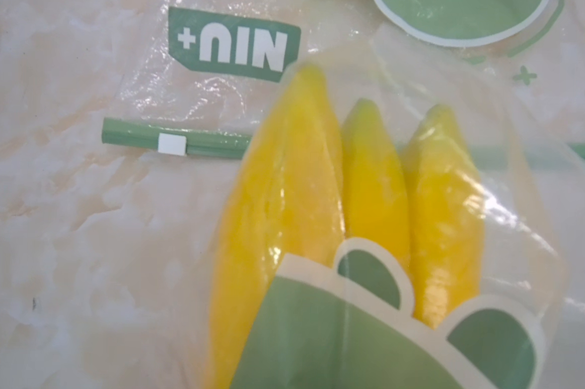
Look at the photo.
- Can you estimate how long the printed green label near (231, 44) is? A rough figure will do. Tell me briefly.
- 64 mm, roughly.
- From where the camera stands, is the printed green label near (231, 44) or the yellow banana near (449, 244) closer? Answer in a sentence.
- The yellow banana is closest.
